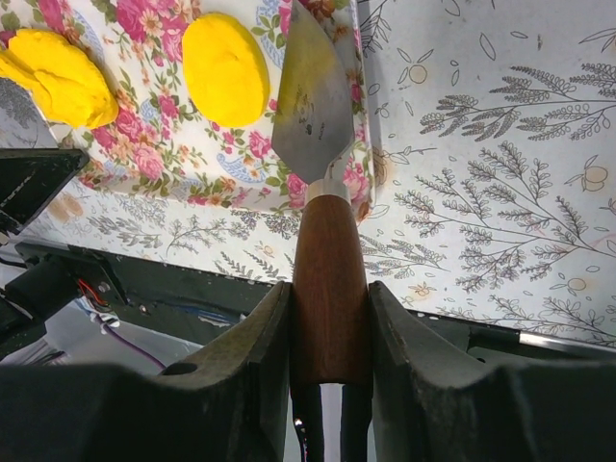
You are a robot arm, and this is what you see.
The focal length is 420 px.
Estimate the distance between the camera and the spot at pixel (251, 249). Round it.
14 in
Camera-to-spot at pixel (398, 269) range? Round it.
11 in
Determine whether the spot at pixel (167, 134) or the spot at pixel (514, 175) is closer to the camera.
The spot at pixel (514, 175)
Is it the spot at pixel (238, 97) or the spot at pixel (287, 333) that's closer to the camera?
The spot at pixel (287, 333)
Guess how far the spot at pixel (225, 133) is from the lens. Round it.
11 in
